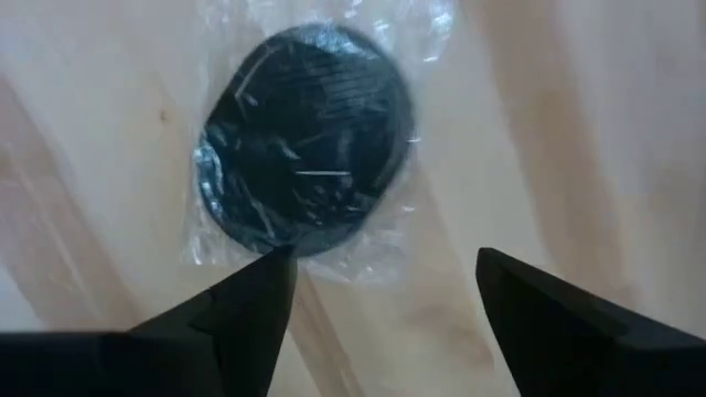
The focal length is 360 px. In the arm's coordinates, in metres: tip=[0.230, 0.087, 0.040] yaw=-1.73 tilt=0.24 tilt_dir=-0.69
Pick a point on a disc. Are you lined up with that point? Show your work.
Disc: pixel (303, 138)
Spot straight below the gripper: (360, 223)
Offset right in the picture ≈ -0.024 m
Offset up in the picture ≈ 0.038 m
Picture right, in the arm's axes = (cos(yaw), sin(yaw)) = (cos(-1.73), sin(-1.73)) = (-0.159, -0.987)
Picture up, in the arm's axes = (-sin(yaw), cos(yaw)) = (0.987, -0.159)
Move = offset right × picture right + offset up × picture up = -0.024 × (-0.159, -0.987) + 0.038 × (0.987, -0.159) = (0.041, 0.018) m
Target = tip + move = (0.230, 0.087) + (0.041, 0.018) = (0.271, 0.105) m
Length of the move = √(0.041² + 0.018²) = 0.045 m
Lined up (within 0.02 m)? 0.045 ≥ 0.02, so no
